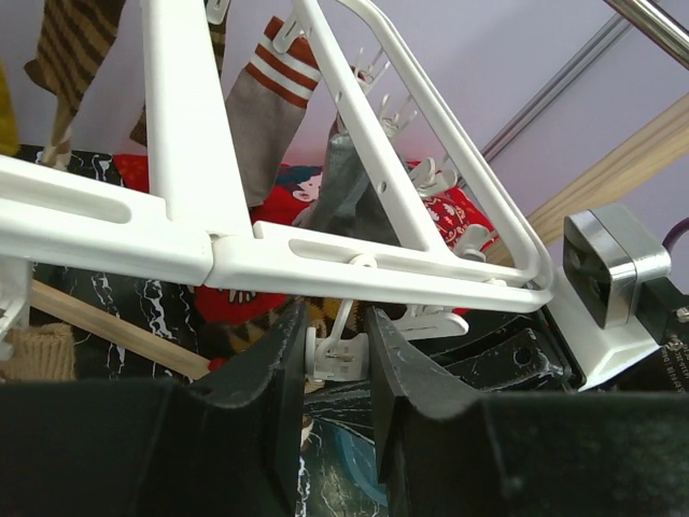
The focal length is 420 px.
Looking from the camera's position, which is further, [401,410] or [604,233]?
[604,233]

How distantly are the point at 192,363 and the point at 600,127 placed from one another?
2.803 feet

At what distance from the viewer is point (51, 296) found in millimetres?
487

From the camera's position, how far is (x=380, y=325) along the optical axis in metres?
0.12

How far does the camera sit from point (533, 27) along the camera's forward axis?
74.0 centimetres

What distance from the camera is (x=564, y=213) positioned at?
0.25 meters

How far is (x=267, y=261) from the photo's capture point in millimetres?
116

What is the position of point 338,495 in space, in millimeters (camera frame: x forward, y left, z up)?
(557, 10, -312)

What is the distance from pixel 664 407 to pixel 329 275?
0.319 feet

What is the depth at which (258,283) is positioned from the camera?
0.12 m

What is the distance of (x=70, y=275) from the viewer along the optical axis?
54.7 cm

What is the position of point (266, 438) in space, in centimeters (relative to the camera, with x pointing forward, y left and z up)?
(6.4, 1.2, -2.7)

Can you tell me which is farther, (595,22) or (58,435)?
(595,22)

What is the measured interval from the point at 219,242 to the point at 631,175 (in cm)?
22.0

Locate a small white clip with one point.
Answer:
(328, 349)

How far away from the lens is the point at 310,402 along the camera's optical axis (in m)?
0.21

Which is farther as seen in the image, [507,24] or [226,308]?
[507,24]

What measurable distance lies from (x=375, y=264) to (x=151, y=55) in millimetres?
120

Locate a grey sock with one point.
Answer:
(264, 108)
